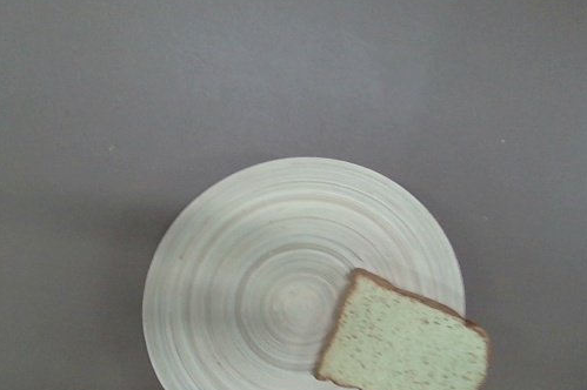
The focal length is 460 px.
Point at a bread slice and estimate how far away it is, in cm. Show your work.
Position in the image: (399, 345)
Edge pixels: (336, 322), (481, 382)
Size in the image = √((481 − 336)² + (382 − 322)²) = 157 px
Physical size ≈ 14.0 cm
Depth = focal length × physical size / size in the image = 460 × 14.0 / 157 = 41.0 cm
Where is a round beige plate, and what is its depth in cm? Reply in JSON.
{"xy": [245, 284], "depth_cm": 44.6}
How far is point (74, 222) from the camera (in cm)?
43.9
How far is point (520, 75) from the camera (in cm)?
42.1
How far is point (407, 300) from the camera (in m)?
0.416
